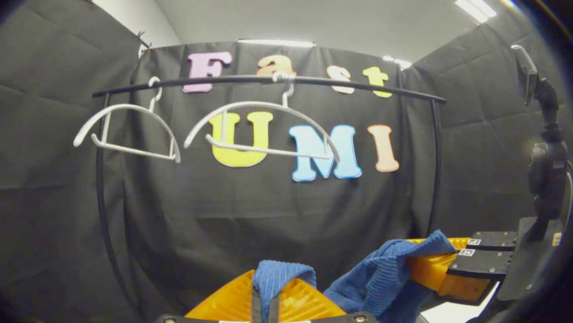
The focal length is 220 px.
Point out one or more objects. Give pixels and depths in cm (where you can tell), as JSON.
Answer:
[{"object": "stand", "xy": [547, 157]}, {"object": "blue knitted garment", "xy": [382, 286]}, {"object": "black rail", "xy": [266, 80], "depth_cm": 41.8}]

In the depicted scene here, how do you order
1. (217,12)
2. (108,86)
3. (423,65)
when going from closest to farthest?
(108,86) < (423,65) < (217,12)

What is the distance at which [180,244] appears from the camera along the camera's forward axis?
2.764 feet

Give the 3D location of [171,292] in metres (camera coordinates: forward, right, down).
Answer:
(0.798, -0.583, 0.812)

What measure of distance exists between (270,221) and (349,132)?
62.4 centimetres

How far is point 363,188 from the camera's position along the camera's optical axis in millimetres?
964

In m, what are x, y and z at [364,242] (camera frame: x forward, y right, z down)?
(0.930, 0.400, 0.448)

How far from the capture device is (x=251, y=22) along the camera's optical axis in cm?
222.2

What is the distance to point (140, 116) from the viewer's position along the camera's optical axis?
0.951 metres

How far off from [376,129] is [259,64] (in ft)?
2.606

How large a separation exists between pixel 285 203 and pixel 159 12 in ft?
9.140

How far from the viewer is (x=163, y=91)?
103.1 cm

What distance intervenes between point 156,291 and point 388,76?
1938 millimetres

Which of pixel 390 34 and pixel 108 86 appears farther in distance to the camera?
pixel 390 34

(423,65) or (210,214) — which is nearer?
(210,214)

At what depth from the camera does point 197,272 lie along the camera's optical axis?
0.823m

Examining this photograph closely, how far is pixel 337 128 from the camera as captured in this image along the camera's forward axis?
103.6 centimetres

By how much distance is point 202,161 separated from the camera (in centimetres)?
93.2
